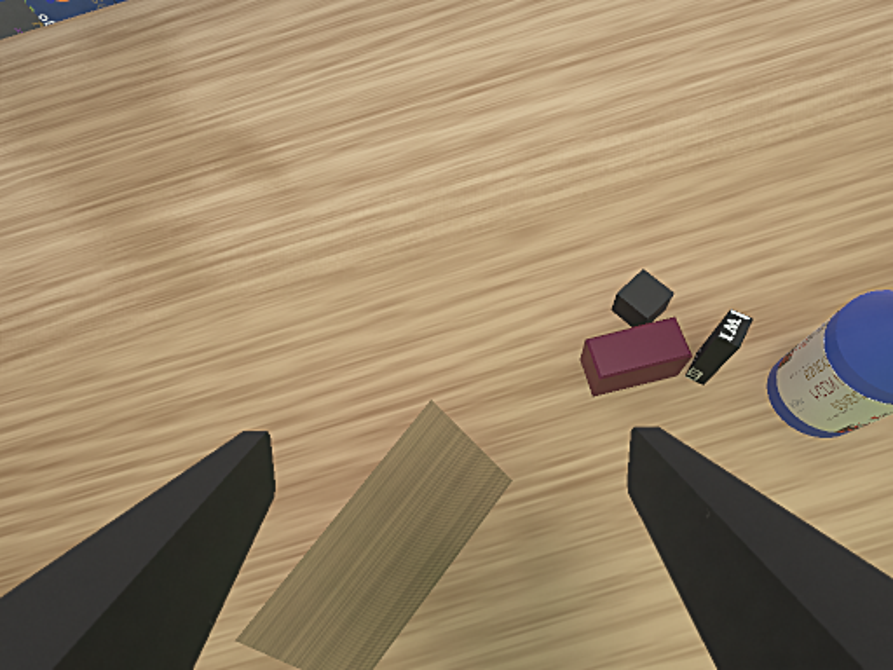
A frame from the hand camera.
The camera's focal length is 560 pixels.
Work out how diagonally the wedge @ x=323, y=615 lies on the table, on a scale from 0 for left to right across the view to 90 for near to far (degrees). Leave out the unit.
51

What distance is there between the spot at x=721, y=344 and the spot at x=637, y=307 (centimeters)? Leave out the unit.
6.3

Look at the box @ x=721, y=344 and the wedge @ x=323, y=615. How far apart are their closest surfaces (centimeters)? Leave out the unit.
12.9

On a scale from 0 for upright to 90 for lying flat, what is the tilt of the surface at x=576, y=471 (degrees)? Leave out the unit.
90

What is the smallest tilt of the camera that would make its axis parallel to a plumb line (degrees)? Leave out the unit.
24

